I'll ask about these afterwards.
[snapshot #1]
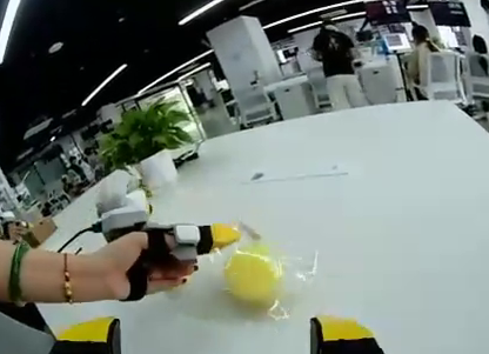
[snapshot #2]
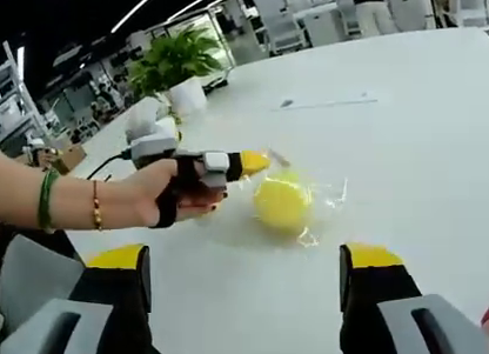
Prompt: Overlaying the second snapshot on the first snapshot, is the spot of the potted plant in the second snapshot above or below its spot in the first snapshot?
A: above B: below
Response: A

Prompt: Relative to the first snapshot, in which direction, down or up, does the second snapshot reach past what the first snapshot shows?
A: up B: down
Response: B

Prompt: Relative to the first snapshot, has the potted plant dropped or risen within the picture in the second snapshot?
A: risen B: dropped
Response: A

